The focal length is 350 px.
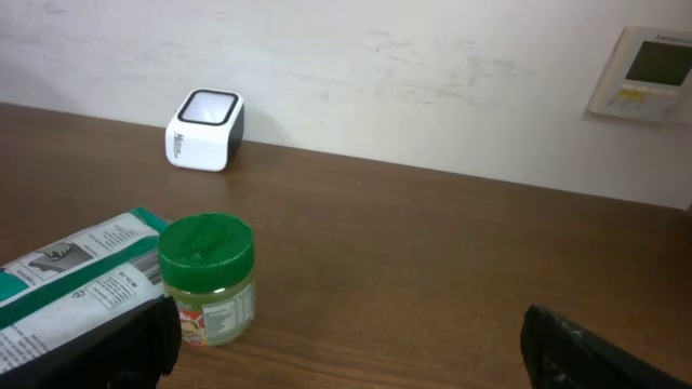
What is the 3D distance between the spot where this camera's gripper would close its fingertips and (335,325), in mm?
226

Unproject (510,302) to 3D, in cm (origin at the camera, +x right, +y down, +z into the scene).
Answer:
(17.3, 11.2, 36.0)

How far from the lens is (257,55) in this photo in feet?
1.864

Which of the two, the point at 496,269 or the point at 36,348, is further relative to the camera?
the point at 496,269

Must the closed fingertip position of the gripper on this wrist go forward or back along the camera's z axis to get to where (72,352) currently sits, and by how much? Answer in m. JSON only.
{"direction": "back", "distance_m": 0.031}

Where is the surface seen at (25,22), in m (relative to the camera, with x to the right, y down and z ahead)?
(-0.531, -0.287, 0.583)

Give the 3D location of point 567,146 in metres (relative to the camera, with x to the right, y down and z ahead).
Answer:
(0.376, -0.080, 0.585)

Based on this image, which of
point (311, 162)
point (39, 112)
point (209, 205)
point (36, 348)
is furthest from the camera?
point (39, 112)

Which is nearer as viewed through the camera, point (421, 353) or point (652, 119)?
point (421, 353)

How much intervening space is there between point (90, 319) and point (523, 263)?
43.9cm

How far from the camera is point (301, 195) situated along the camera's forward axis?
493 mm

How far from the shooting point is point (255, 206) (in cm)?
45.4

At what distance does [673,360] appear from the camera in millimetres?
320

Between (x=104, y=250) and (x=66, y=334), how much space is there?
0.089m

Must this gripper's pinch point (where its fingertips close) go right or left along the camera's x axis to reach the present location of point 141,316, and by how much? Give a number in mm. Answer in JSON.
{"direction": "left", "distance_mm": 47}

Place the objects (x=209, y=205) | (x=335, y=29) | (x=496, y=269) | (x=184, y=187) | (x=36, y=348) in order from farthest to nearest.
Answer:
(x=335, y=29) > (x=184, y=187) > (x=209, y=205) > (x=496, y=269) > (x=36, y=348)

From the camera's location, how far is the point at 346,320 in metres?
0.312

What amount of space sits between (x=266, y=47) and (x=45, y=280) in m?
0.430

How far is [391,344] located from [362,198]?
0.245m

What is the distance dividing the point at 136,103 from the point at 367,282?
54.5 centimetres

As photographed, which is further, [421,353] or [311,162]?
[311,162]

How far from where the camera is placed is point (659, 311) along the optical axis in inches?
14.79

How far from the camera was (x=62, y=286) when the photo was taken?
11.06 inches

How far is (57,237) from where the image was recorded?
1.178 ft

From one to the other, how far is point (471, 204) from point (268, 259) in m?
0.325

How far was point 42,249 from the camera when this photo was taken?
314 mm

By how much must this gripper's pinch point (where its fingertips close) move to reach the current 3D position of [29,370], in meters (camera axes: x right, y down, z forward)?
(-0.053, -0.005, -0.036)
